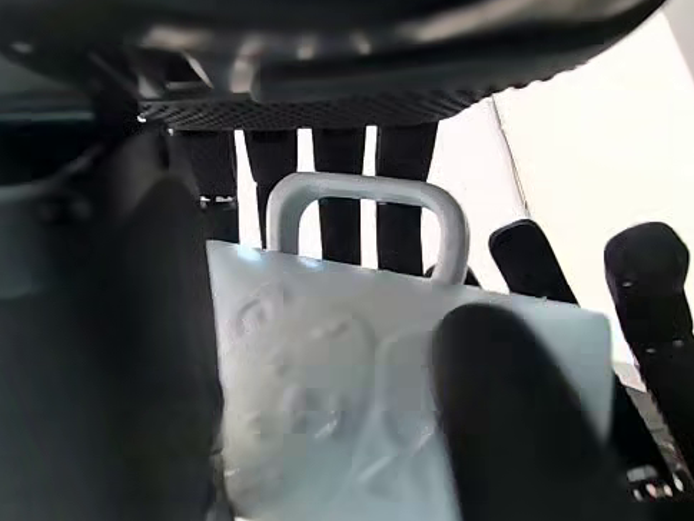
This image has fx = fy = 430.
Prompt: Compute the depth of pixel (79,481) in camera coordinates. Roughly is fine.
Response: Approx. 0.04 m.

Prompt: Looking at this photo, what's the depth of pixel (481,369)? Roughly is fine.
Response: Approx. 0.07 m.

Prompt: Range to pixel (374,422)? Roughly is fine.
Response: Approx. 0.07 m.

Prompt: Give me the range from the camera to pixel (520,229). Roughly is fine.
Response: Approx. 0.18 m.

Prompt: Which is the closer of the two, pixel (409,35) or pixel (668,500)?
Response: Pixel (409,35).

